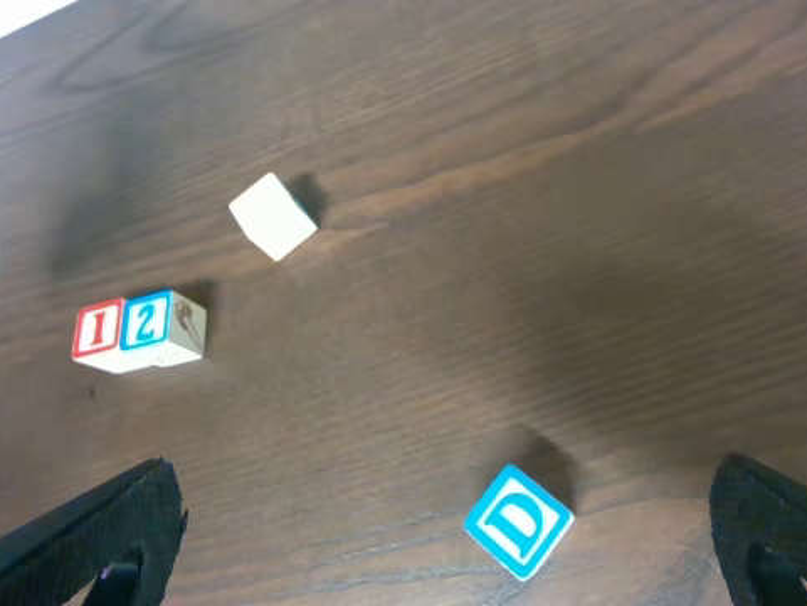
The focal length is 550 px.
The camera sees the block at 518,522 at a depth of 19.9 cm.
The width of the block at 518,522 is 3.0 cm.
